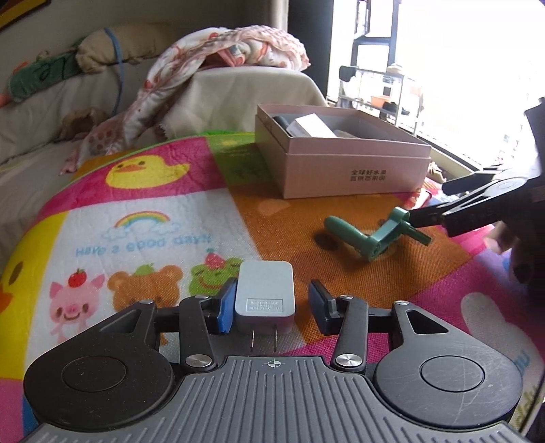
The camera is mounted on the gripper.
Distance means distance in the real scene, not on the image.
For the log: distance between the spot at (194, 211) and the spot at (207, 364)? 19.9 centimeters
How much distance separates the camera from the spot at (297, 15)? 77.9 centimeters
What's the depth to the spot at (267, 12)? 61.7 centimeters
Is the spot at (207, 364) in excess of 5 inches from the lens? No
